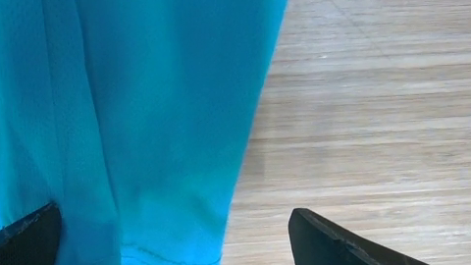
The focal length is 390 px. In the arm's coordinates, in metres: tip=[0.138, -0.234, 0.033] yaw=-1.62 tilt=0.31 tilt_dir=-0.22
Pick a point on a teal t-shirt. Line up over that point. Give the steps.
Teal t-shirt: pixel (78, 69)
Where the gripper would land: (176, 193)
Gap right in the picture ≈ -0.033 m
Gap up in the picture ≈ 0.053 m
Picture right, in the arm's axes = (cos(yaw), sin(yaw)) = (cos(-1.62), sin(-1.62)) = (-0.049, -0.999)
Picture up, in the arm's axes = (-sin(yaw), cos(yaw)) = (0.999, -0.049)
Move = gap right * picture right + gap up * picture up = -0.033 * (-0.049, -0.999) + 0.053 * (0.999, -0.049) = (0.055, 0.030) m
New position = tip + move = (0.138, -0.234) + (0.055, 0.030) = (0.193, -0.204) m
Length of the move = sqrt(0.055^2 + 0.030^2) = 0.063 m
Lined up already (within 0.02 m)? 0.063 >= 0.02, so no
